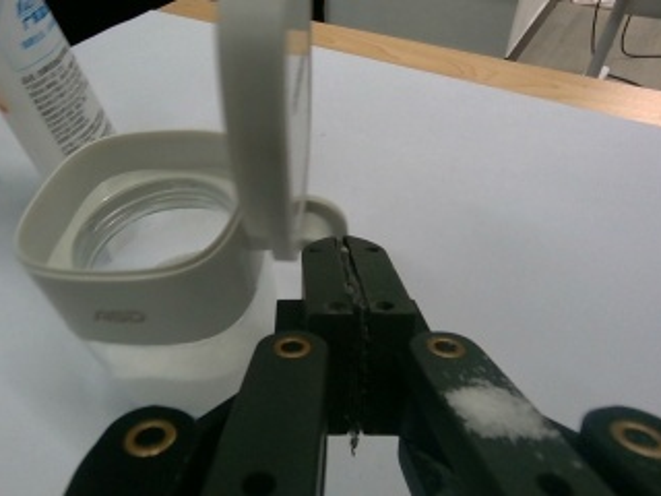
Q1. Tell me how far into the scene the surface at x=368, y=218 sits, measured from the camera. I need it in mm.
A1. 284mm.

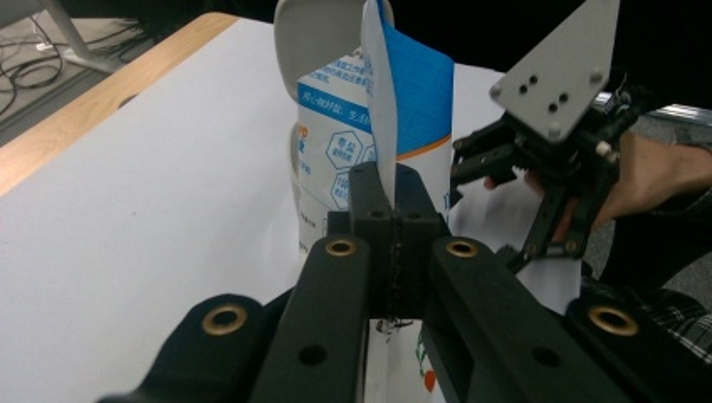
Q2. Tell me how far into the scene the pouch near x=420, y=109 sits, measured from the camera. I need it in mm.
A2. 123mm.

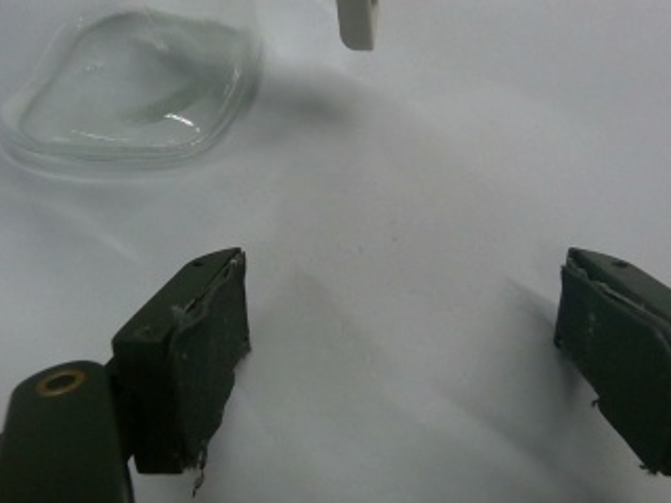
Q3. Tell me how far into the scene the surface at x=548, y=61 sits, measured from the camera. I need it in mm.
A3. 149mm.

